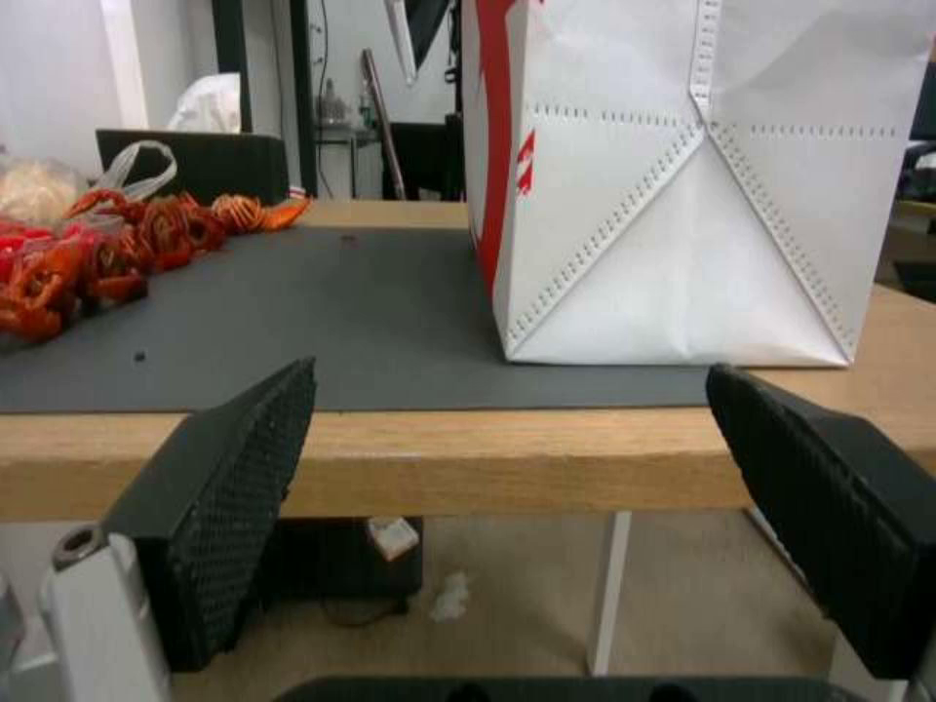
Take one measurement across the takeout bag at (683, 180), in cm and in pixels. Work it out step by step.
True size ≈ 19.4 cm
Edges: (510, 179), (895, 183)
Size in the image = √((895 − 510)² + (183 − 179)²) = 385 px
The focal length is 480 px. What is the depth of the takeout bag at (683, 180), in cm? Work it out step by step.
Depth = focal length × true size ÷ size in the image = 480 × 19.4 ÷ 385 = 24.2 cm
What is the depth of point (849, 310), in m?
0.251
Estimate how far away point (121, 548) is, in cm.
6.7
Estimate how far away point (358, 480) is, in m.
0.188
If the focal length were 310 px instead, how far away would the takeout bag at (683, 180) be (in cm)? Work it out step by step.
Depth = focal length × true size ÷ size in the image = 310 × 19.4 ÷ 385 = 15.6 cm
